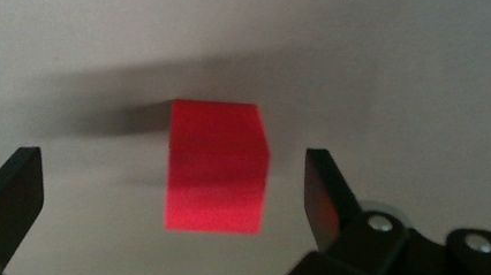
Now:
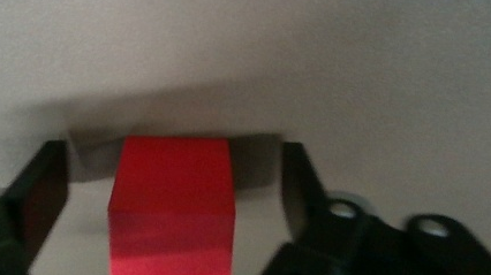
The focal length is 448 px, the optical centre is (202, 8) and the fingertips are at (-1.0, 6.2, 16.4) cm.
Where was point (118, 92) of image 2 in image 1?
[152, 61]
